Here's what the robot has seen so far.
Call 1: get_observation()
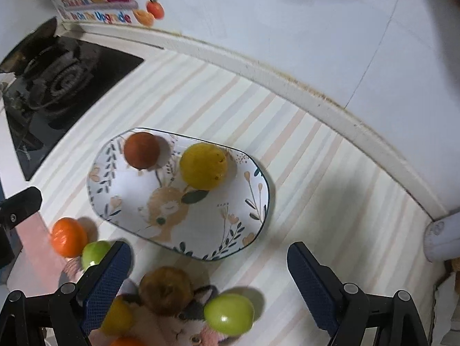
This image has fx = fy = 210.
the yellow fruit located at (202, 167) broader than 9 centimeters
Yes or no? no
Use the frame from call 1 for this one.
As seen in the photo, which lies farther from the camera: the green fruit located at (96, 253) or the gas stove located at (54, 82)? gas stove
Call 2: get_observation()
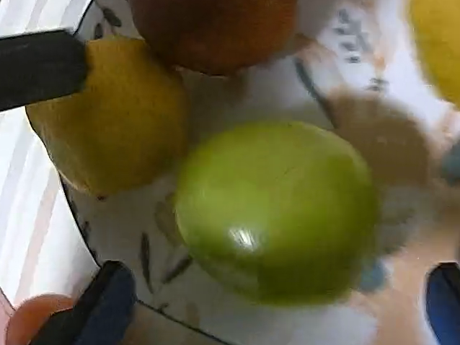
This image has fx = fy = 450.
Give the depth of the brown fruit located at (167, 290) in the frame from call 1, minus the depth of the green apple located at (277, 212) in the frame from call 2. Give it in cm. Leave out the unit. 10.6
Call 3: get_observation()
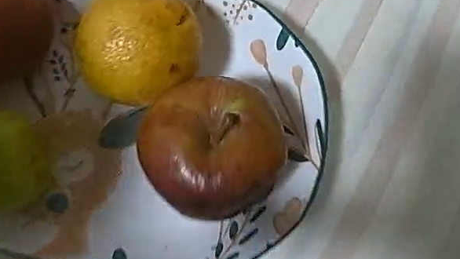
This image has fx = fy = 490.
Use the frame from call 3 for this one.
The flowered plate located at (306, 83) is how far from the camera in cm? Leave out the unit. 23.5
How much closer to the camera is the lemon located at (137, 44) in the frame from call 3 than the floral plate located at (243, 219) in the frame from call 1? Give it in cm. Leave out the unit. 6.5
